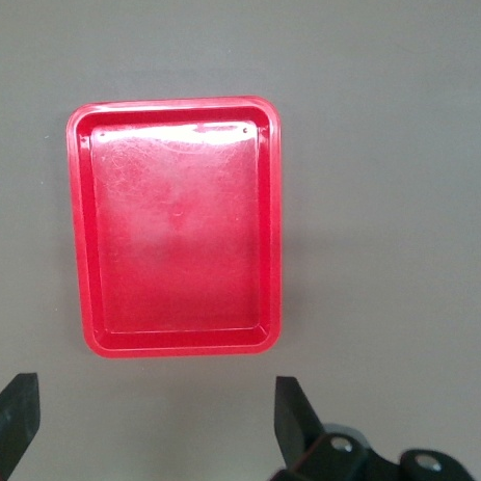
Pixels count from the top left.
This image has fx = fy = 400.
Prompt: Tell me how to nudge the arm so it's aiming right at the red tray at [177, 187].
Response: right by 0.0 inches and up by 3.3 inches

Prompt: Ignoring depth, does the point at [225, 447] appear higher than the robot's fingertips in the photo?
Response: no

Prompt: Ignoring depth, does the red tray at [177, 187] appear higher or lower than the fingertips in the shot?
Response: higher

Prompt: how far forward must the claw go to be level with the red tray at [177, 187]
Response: about 15.0 inches

